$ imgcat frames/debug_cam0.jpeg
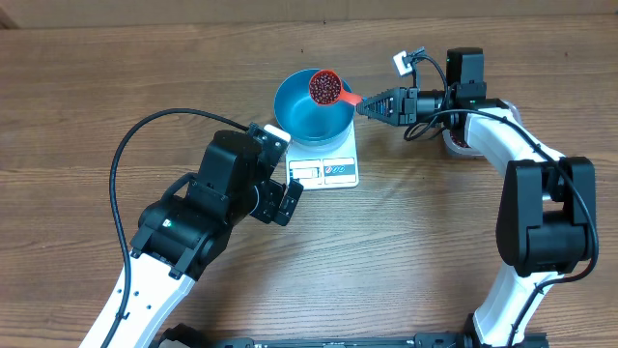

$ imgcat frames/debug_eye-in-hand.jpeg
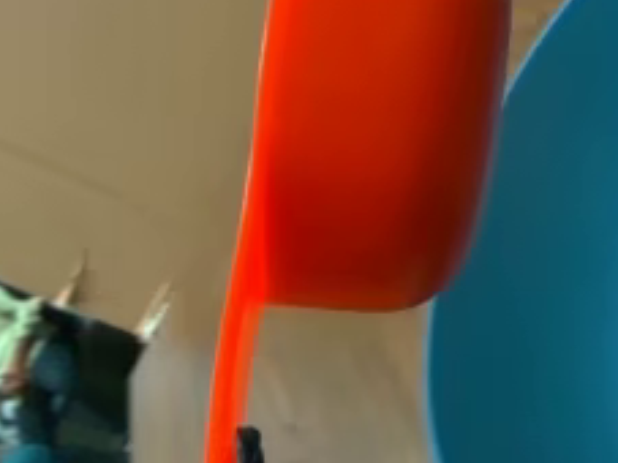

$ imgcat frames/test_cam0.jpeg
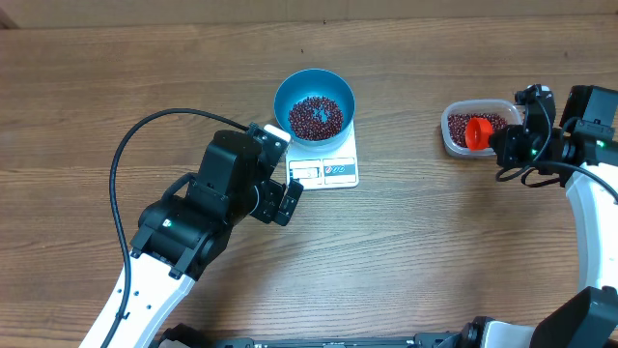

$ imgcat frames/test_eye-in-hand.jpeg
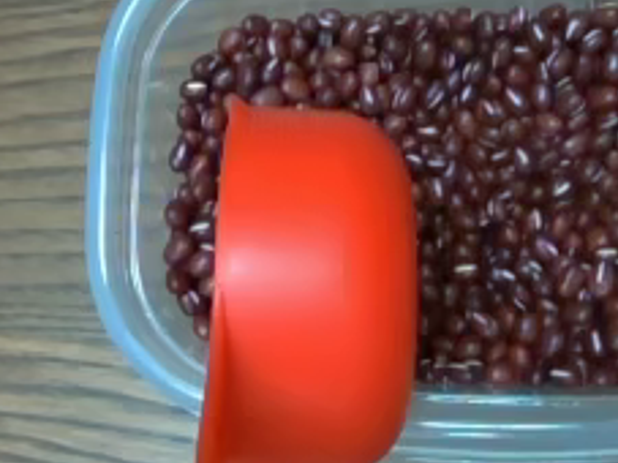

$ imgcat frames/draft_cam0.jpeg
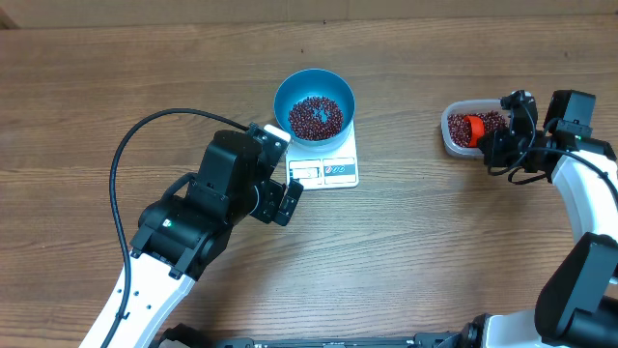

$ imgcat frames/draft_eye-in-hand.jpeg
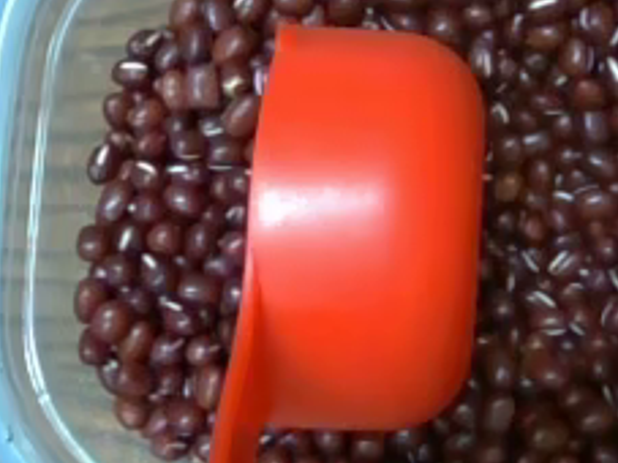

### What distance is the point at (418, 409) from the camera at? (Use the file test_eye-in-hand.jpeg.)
7.0 in

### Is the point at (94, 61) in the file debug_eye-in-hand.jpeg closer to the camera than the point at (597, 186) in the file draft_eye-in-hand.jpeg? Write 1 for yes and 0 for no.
0

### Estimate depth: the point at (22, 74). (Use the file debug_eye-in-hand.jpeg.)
35.9 in

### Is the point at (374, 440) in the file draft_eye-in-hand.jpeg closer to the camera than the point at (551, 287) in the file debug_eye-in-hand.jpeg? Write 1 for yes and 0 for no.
1

